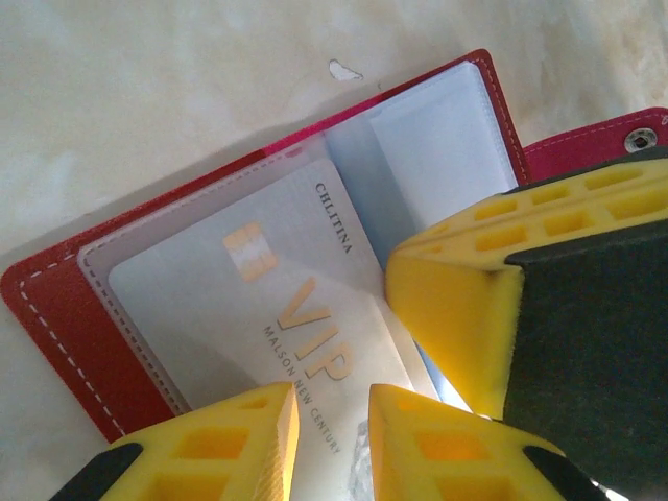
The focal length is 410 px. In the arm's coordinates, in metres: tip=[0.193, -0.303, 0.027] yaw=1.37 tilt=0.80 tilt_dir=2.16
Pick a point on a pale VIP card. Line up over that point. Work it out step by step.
Pale VIP card: at (261, 303)
Spot straight below the gripper: (310, 395)
Gap right in the image ≈ -0.013 m
Gap up in the image ≈ 0.023 m
Image right, in the arm's axes = (cos(yaw), sin(yaw)) = (cos(1.37), sin(1.37)) = (0.199, 0.980)
Image up, in the arm's axes = (-sin(yaw), cos(yaw)) = (-0.980, 0.199)
Move = gap right * image right + gap up * image up = -0.013 * (0.199, 0.980) + 0.023 * (-0.980, 0.199) = (-0.025, -0.008) m
Target = tip + move = (0.193, -0.303) + (-0.025, -0.008) = (0.168, -0.311) m
Distance to move = sqrt((-0.025)^2 + (-0.008)^2) = 0.026 m
Lined up before moving (within 0.02 m)? 0.026 >= 0.02, so no
